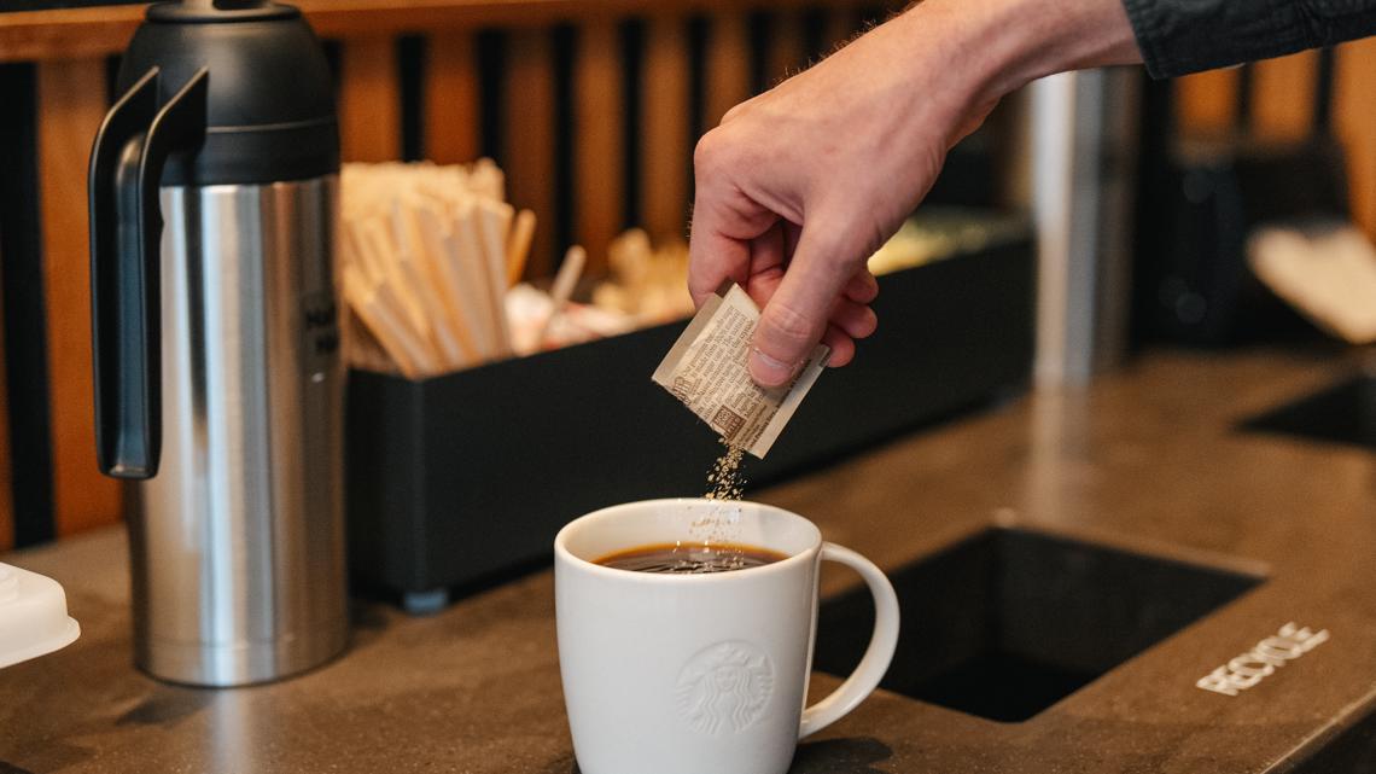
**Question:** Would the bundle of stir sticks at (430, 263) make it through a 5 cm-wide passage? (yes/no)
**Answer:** no

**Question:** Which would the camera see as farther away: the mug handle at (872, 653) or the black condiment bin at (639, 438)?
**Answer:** the black condiment bin

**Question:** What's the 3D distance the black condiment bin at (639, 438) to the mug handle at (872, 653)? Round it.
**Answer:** 25 cm

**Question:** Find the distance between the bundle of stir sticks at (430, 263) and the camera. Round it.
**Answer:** 120 cm

